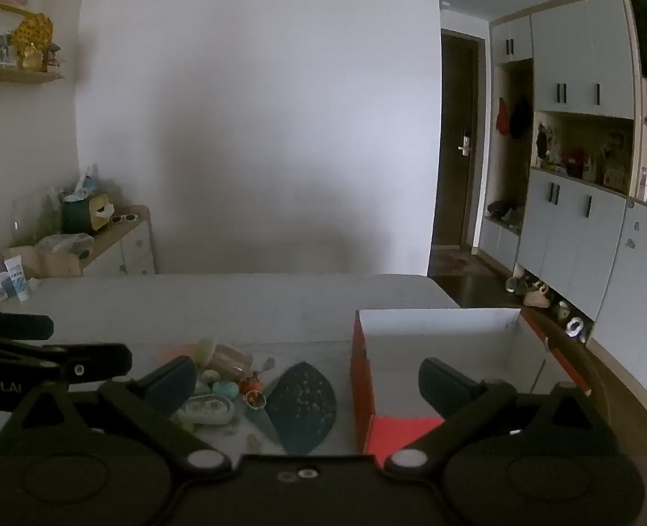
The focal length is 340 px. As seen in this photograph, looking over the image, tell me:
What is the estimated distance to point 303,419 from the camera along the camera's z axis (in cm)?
42.2

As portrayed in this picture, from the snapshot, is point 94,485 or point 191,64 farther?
point 191,64

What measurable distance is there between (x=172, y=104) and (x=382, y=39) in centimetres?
91.1

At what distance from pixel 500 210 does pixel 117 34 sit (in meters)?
3.105

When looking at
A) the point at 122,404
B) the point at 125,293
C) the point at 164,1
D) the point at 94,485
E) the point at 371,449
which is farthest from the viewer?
the point at 164,1

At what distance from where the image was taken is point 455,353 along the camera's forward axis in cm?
50.9

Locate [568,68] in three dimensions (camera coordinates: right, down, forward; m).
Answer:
(1.647, -1.324, 1.591)

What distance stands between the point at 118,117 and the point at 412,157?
1.290 meters

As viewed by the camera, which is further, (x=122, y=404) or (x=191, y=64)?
(x=191, y=64)

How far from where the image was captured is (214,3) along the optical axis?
1.072 m

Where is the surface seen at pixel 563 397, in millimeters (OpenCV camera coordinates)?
(65, 35, 70)

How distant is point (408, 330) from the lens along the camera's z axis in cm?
49.4

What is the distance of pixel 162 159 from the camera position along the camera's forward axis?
1296mm

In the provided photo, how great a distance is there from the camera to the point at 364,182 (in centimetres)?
143.7

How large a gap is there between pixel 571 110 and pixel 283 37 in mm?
1877

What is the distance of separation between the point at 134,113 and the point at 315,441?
1.423 meters

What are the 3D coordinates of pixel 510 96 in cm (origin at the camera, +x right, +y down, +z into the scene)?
(172.8, -155.4, 257.1)

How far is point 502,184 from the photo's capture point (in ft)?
9.463

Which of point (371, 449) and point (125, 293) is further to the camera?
point (125, 293)

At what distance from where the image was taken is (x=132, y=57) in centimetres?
110.7

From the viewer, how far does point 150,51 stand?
1111mm

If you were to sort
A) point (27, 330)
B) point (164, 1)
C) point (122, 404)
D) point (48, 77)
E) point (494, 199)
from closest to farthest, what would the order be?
point (122, 404)
point (27, 330)
point (48, 77)
point (164, 1)
point (494, 199)

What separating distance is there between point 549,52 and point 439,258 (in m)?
2.072
